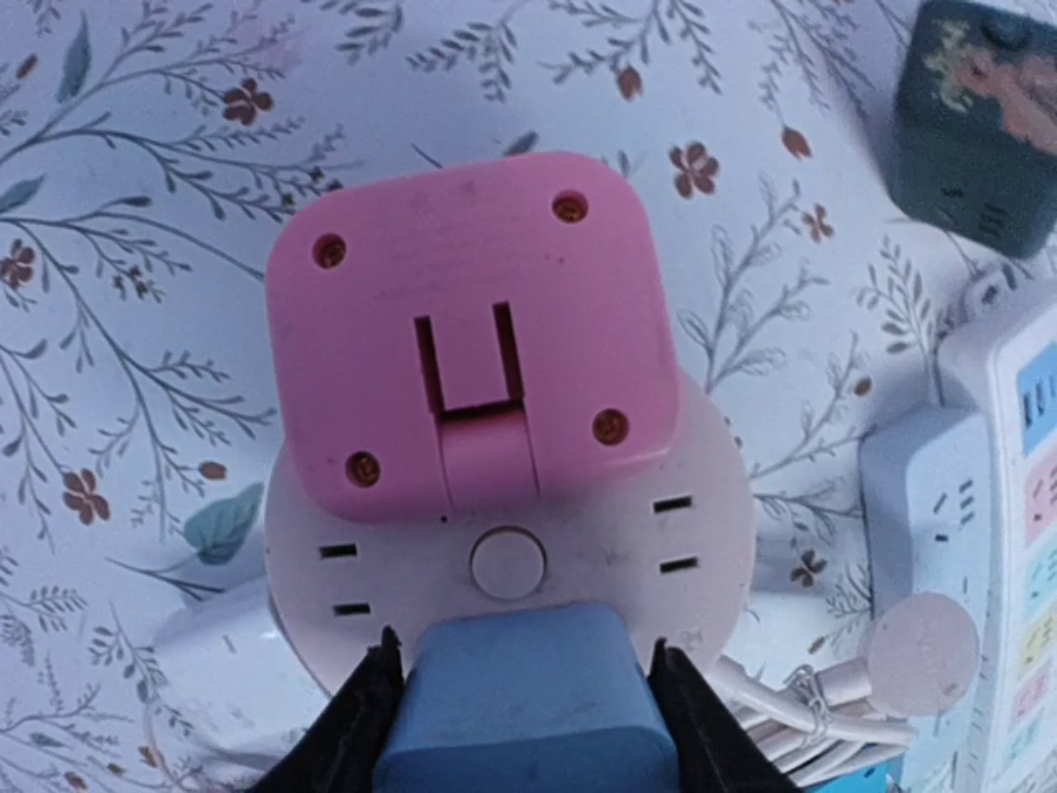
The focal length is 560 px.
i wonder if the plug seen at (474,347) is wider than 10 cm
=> No
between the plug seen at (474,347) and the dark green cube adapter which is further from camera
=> The dark green cube adapter
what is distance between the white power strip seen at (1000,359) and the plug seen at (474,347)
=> Around 17.3 cm
